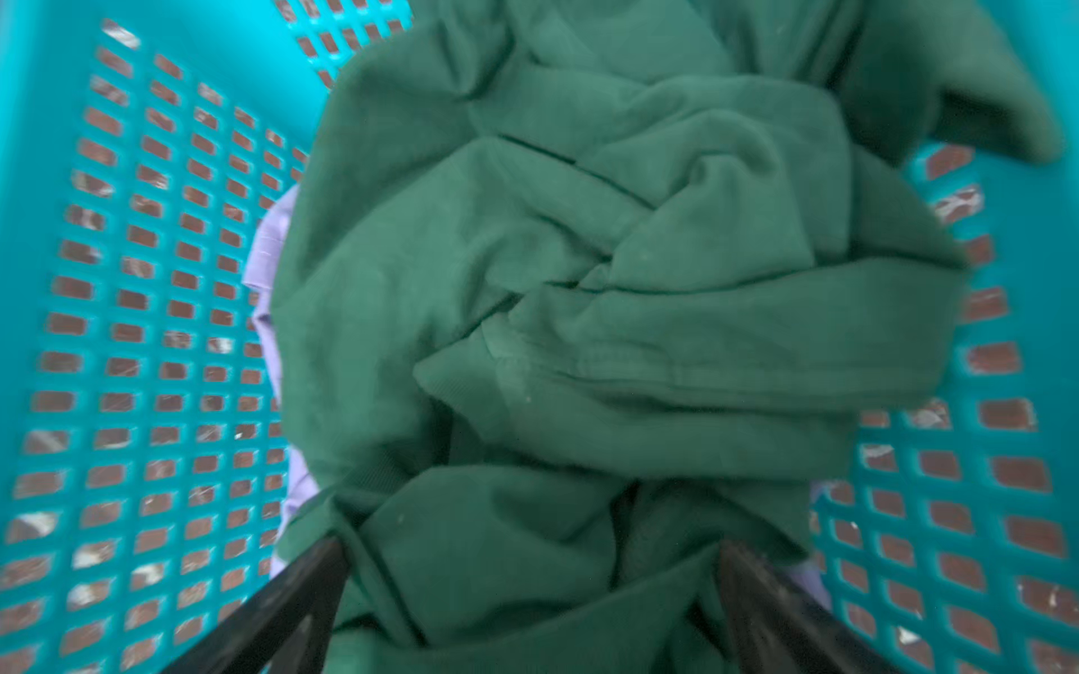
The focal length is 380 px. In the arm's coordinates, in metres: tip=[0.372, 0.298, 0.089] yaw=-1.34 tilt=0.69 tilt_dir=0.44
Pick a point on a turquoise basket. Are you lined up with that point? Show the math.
Turquoise basket: pixel (163, 101)
Spot straight below the gripper: (522, 555)
Error right in the picture ≈ -0.133 m
Error up in the picture ≈ 0.140 m
Picture right, in the arm's axes = (cos(yaw), sin(yaw)) = (cos(-1.34), sin(-1.34)) = (0.229, -0.973)
Picture up, in the arm's axes = (-sin(yaw), cos(yaw)) = (0.973, 0.229)
Move = error right × picture right + error up × picture up = -0.133 × (0.229, -0.973) + 0.140 × (0.973, 0.229) = (0.106, 0.161) m
Target = tip + move = (0.372, 0.298) + (0.106, 0.161) = (0.478, 0.459) m
Distance to move = √(0.106² + 0.161²) = 0.193 m
Lined up (within 0.02 m)? 0.193 ≥ 0.02, so no
